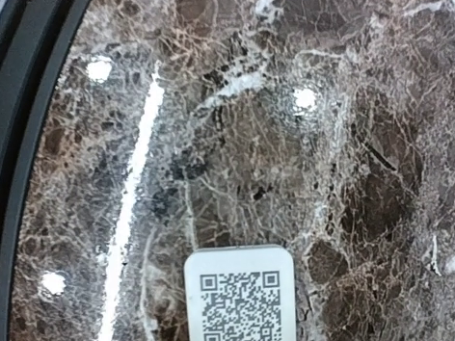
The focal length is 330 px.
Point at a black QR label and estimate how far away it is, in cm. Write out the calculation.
Position in the image: (242, 305)
Edges: (202, 312), (279, 308)
Size in pixels = √((279 - 202)² + (312 - 308)²) = 77 px
Physical size ≈ 2.5 cm
Depth = focal length · physical size / size in pixels = 330 · 2.5 / 77 = 10.7 cm
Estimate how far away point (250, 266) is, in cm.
10.2
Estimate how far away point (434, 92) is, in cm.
13.0
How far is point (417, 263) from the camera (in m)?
0.12
